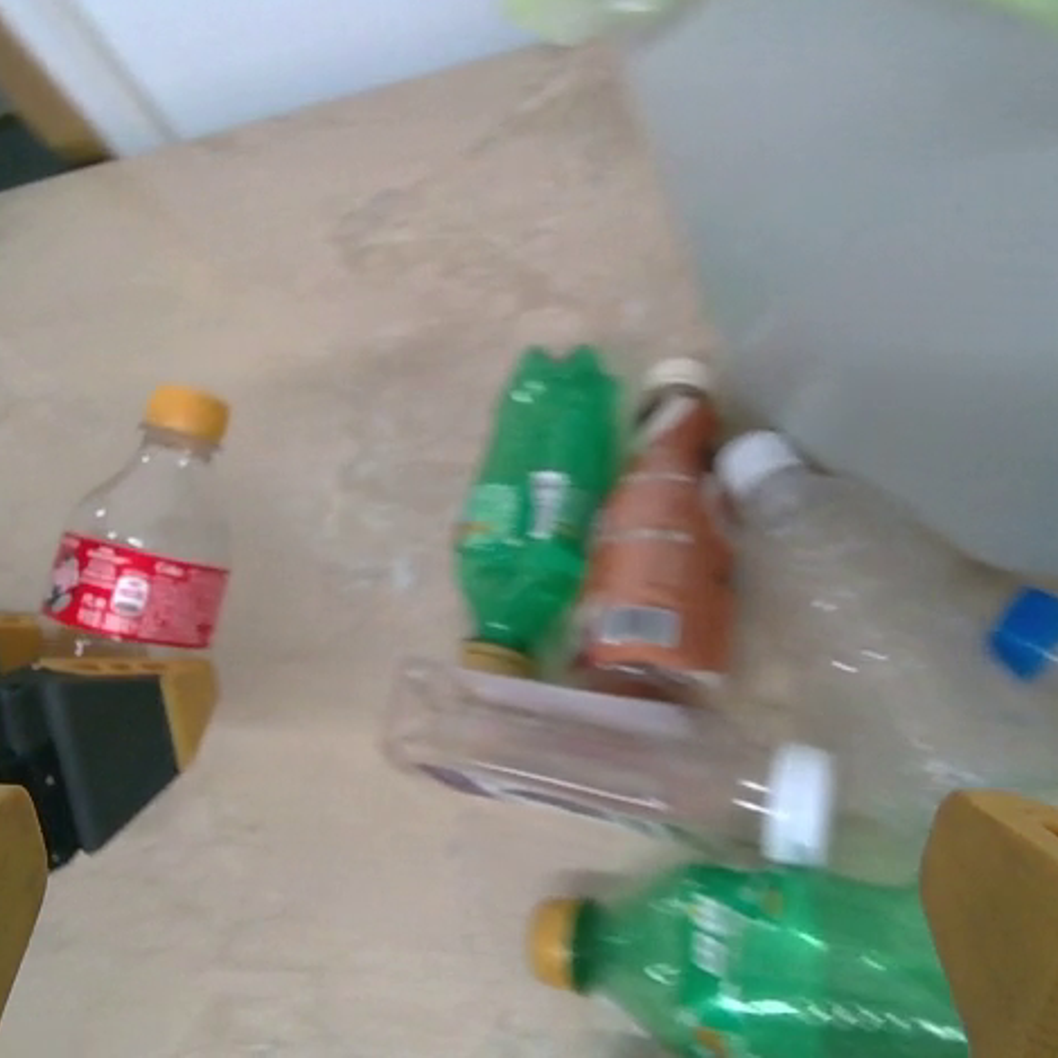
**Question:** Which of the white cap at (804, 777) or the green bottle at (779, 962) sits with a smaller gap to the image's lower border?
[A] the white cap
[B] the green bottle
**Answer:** B

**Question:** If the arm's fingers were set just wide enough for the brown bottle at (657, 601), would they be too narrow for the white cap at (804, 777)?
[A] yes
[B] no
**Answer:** B

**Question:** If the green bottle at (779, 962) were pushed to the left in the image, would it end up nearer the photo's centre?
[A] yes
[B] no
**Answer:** A

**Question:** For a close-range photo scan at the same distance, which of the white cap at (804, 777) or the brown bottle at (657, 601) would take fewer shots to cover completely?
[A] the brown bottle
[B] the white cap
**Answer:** B

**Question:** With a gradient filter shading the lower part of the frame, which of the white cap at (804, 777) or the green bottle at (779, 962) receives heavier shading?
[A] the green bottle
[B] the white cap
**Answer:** A

